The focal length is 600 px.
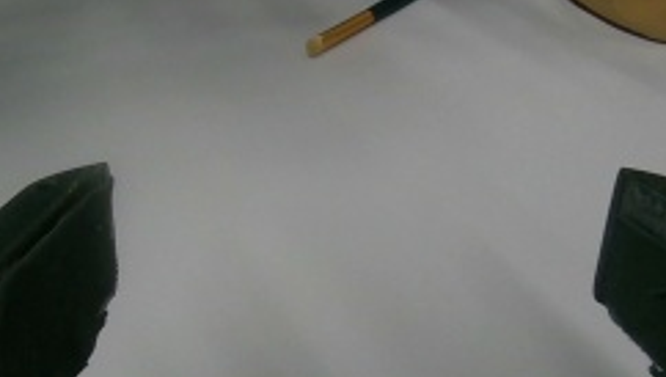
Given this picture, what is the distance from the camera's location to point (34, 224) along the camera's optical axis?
0.070 meters

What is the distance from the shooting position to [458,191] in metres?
0.230

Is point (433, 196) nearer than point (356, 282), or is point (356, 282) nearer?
point (356, 282)

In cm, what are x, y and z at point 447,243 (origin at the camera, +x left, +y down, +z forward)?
(-4.0, 1.9, 21.3)

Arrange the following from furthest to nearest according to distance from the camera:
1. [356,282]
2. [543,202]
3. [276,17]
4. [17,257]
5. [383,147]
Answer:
[276,17] > [383,147] > [543,202] > [356,282] > [17,257]

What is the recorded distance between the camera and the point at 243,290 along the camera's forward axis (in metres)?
0.203

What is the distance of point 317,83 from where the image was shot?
0.279 metres

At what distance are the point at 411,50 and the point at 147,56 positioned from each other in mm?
134

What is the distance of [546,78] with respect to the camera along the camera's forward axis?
275 millimetres

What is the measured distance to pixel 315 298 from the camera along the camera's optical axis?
200 millimetres

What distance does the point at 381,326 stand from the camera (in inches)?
7.56

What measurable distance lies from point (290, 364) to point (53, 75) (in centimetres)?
20.3

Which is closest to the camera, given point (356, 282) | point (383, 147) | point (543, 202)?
point (356, 282)

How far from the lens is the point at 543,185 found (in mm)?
230

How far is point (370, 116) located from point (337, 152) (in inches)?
1.03

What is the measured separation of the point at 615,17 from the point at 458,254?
0.165m

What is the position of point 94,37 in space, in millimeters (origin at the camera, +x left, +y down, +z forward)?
(130, -83, 316)

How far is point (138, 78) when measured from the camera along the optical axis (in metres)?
0.288

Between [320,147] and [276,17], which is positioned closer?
[320,147]

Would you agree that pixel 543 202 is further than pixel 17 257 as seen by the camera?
Yes

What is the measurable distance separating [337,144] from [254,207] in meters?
0.047

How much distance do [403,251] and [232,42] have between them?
0.156 metres

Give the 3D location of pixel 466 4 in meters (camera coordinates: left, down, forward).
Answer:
(-0.071, -0.099, 0.322)
